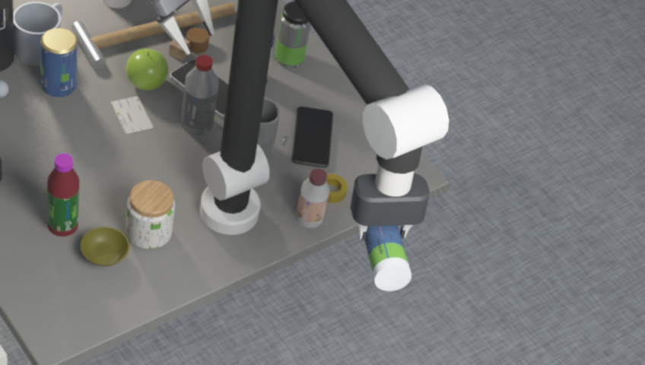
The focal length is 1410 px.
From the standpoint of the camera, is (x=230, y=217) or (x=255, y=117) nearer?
(x=255, y=117)

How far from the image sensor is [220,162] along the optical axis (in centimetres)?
238.7

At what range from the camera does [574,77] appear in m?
4.009

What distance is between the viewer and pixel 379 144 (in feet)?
6.312

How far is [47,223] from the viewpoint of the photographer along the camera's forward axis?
243.1 centimetres

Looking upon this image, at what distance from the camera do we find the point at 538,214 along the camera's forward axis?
364.2 cm

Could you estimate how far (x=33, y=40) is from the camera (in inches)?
103.94

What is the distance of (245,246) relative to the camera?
8.119 ft

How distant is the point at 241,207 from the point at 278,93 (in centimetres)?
34.6

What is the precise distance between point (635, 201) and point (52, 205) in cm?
185.7

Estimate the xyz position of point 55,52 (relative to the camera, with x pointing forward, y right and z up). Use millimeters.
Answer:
(2552, -481, 235)

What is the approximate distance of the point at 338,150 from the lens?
8.728 feet

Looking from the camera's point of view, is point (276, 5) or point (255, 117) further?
point (255, 117)

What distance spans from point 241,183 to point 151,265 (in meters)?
0.209

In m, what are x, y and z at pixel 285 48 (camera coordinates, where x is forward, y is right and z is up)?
(2.744, -0.072, 0.260)

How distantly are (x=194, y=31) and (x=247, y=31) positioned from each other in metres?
0.625

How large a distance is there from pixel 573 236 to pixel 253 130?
59.20 inches

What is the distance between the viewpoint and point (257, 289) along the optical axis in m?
3.351

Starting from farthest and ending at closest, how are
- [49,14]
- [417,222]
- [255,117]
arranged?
[49,14], [255,117], [417,222]

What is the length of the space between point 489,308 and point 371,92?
5.209 ft

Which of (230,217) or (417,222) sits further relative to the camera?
(230,217)

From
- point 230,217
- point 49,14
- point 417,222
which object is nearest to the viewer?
point 417,222

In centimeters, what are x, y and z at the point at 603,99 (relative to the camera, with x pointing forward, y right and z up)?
(396.6, 78.8, 23.1)
